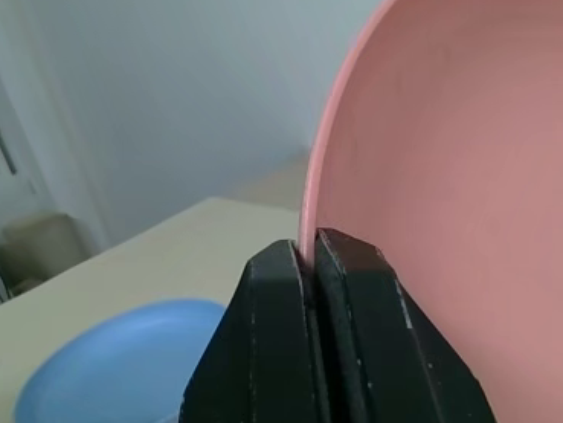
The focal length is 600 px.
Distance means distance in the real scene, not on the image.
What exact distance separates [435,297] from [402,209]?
0.062 feet

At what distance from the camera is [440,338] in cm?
7.0

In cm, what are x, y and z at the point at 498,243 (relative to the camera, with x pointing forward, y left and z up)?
(12.8, -4.5, -0.7)

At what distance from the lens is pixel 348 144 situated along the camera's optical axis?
11.3 cm

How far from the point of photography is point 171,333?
53.4 centimetres

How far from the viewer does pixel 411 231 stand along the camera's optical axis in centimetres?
12.4

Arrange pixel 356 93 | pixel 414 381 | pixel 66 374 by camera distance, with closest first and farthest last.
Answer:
pixel 414 381 → pixel 356 93 → pixel 66 374

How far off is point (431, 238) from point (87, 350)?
465 millimetres

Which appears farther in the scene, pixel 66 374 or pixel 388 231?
pixel 66 374

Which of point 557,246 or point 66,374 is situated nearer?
point 557,246

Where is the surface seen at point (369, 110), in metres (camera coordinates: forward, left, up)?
(0.118, -0.017, 0.020)

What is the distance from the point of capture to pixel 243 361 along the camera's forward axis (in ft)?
0.219

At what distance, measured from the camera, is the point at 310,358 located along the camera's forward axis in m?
0.066

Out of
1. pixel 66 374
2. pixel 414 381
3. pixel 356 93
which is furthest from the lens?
pixel 66 374

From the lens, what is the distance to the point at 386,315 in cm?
7.1

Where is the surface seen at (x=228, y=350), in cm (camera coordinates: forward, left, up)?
(6.8, 0.6, -1.6)

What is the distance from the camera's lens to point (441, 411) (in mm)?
63

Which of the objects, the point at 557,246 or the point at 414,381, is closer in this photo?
the point at 414,381

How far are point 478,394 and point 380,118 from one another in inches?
2.66

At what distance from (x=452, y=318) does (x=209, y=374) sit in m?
0.071

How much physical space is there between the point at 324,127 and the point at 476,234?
0.048 m

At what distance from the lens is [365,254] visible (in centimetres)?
8.3
